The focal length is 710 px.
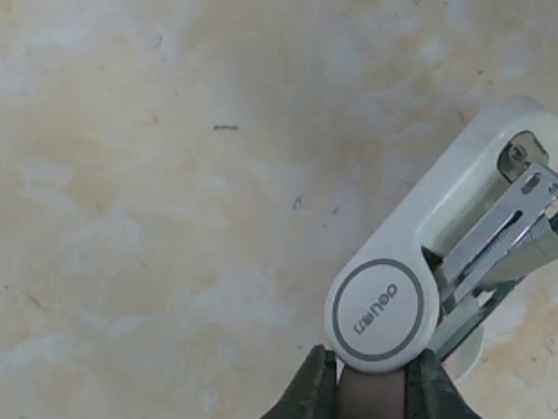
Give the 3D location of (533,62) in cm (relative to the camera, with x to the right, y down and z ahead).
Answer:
(7.3, -4.3, 20.0)

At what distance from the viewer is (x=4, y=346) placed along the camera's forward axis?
0.215 meters

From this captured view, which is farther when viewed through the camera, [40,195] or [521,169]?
[40,195]

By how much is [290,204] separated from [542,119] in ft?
0.280

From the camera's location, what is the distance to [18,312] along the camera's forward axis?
0.706 feet

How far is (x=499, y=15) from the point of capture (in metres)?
0.203

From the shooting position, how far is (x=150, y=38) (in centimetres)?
21.8

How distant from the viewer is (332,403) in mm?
113

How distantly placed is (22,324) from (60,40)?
85mm

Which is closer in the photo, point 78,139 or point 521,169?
point 521,169

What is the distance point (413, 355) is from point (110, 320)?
10.9 centimetres

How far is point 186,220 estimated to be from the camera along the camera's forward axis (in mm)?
210

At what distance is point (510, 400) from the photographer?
0.622ft

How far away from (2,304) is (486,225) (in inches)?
5.83

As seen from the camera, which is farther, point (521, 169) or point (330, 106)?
point (330, 106)

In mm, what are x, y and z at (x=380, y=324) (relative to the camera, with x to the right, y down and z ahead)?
(20, 23, 136)

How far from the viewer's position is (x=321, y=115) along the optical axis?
0.681 ft

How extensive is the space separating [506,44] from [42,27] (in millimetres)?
137

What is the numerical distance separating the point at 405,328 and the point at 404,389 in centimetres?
1.2

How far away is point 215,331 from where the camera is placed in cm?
20.5

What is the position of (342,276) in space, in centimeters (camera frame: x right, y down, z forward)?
(1.3, 1.4, 14.4)
